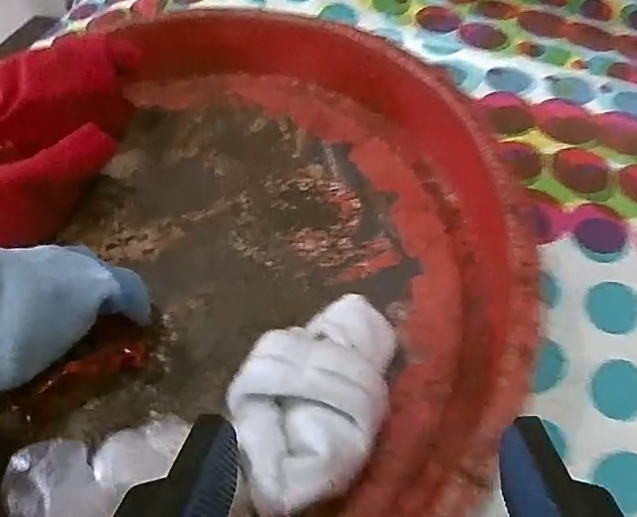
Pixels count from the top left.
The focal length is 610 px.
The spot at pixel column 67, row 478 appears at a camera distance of 16cm.
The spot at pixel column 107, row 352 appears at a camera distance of 21cm.
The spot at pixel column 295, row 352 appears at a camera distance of 18cm.
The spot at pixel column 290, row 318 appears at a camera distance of 23cm.
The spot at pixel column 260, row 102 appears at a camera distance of 31cm.
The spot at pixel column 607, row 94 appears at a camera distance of 29cm.
